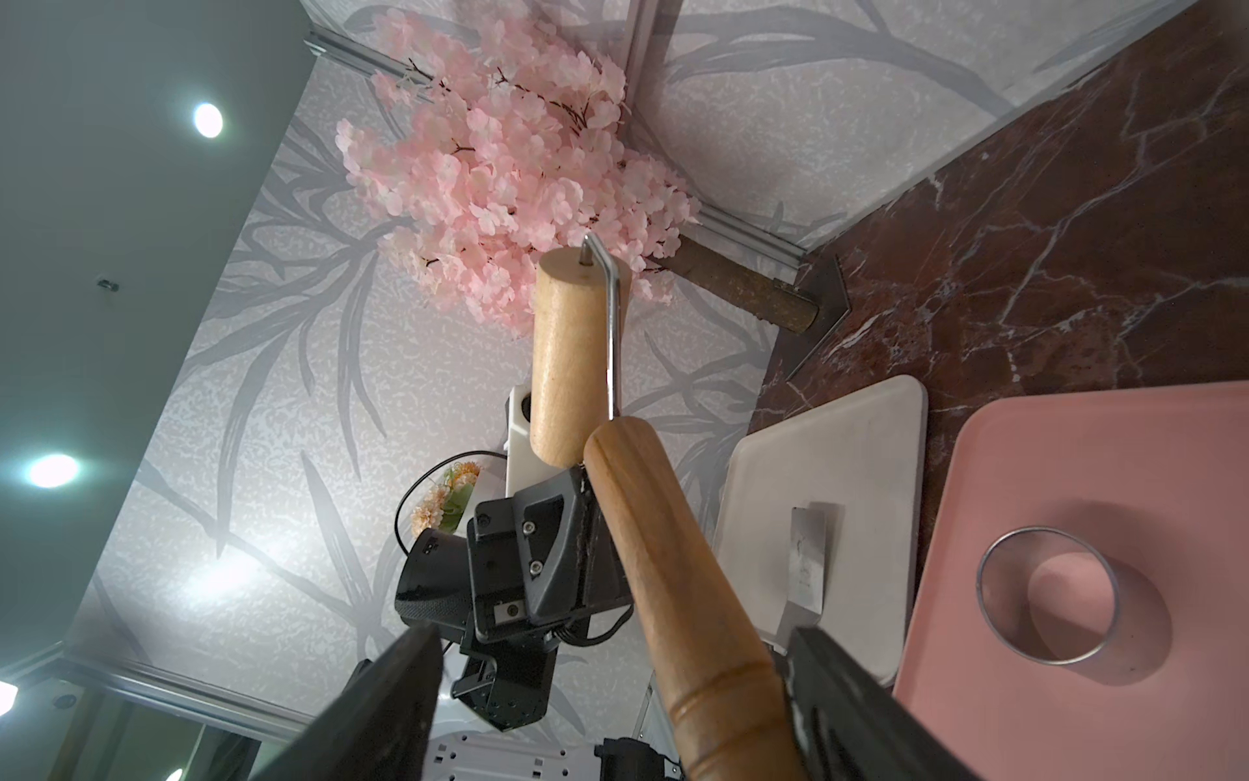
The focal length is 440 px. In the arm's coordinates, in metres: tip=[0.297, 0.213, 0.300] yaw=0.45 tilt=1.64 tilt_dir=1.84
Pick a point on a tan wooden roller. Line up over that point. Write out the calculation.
Tan wooden roller: at (683, 603)
Going straight down, the gripper lands at: (673, 665)
Error right in the picture: about 0.005 m
Error up in the picture: about 0.013 m
Picture right, in the arm's axes = (cos(yaw), sin(yaw)) = (cos(0.45), sin(0.45)) = (0.900, 0.435)
Picture up, in the arm's axes = (-sin(yaw), cos(yaw)) = (-0.435, 0.900)
Move = error right * picture right + error up * picture up = 0.005 * (0.900, 0.435) + 0.013 * (-0.435, 0.900) = (-0.001, 0.014) m
New position = tip + move = (0.297, 0.213) + (-0.001, 0.014) = (0.296, 0.227) m
Distance to move = sqrt((-0.001)^2 + 0.014^2) = 0.014 m
Already lined up (within 0.02 m)? 0.014 < 0.02, so yes
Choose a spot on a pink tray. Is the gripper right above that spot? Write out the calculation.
Pink tray: at (1125, 467)
Going straight down, the gripper lands at: (673, 665)
Error right in the picture: about 0.083 m
Error up in the picture: about 0.161 m
Picture right, in the arm's axes = (cos(yaw), sin(yaw)) = (cos(0.45), sin(0.45)) = (0.900, 0.435)
Picture up, in the arm's axes = (-sin(yaw), cos(yaw)) = (-0.435, 0.900)
Move = error right * picture right + error up * picture up = 0.083 * (0.900, 0.435) + 0.161 * (-0.435, 0.900) = (0.005, 0.181) m
New position = tip + move = (0.297, 0.213) + (0.005, 0.181) = (0.302, 0.394) m
Distance to move = sqrt(0.005^2 + 0.181^2) = 0.181 m
Lined up (within 0.02 m)? 0.181 >= 0.02, so no
